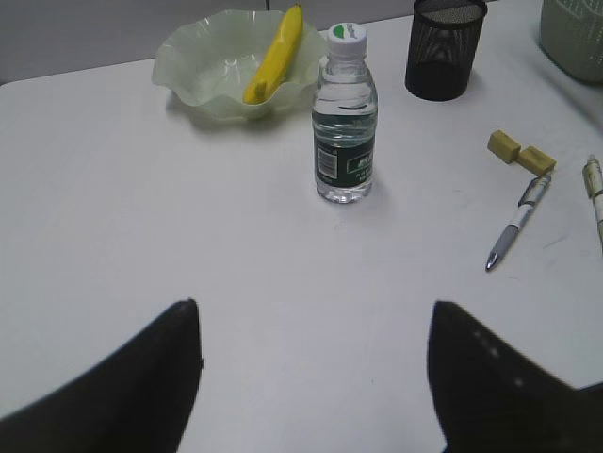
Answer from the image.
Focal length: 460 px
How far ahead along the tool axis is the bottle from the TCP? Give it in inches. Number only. 11.5
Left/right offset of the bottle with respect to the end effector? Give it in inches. right 1.3
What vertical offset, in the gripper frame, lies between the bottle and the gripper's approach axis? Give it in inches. up 0.3
